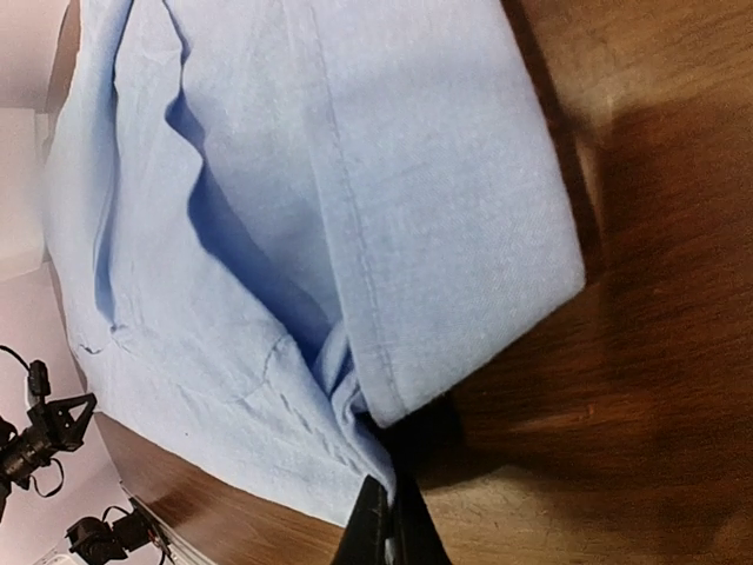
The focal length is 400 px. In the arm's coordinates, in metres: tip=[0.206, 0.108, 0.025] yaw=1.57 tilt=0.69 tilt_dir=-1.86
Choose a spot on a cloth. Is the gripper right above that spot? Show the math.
Cloth: at (310, 218)
Spot straight below the gripper: (423, 463)
Offset right in the picture: about -0.034 m
Offset up in the picture: about 0.066 m
Picture right, in the arm's axes = (cos(yaw), sin(yaw)) = (cos(1.57), sin(1.57)) = (0.001, 1.000)
Picture up, in the arm's axes = (-sin(yaw), cos(yaw)) = (-1.000, 0.001)
Move = offset right * picture right + offset up * picture up = -0.034 * (0.001, 1.000) + 0.066 * (-1.000, 0.001) = (-0.066, -0.034) m
New position = tip + move = (0.206, 0.108) + (-0.066, -0.034) = (0.140, 0.074) m
Distance to move = sqrt((-0.066)^2 + (-0.034)^2) = 0.074 m
Lined up (within 0.02 m)? 0.074 >= 0.02, so no
